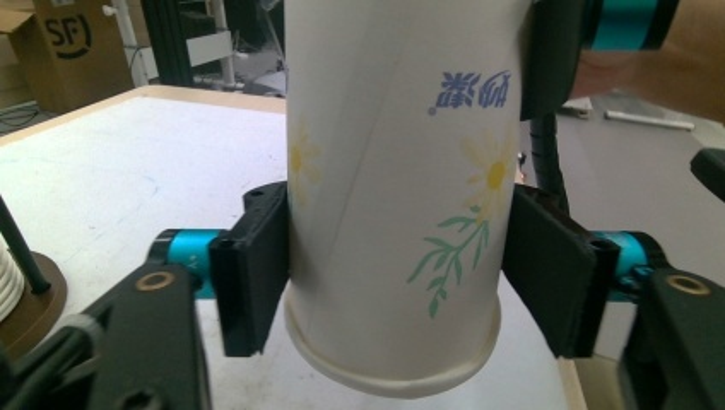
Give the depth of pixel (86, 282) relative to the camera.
22.4 cm
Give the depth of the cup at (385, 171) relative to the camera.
7.1 cm
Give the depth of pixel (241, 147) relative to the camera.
39.6 cm
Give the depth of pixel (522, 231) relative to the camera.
9.1 cm
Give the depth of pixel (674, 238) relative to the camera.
142.2 cm
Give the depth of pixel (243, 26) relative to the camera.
323.4 cm
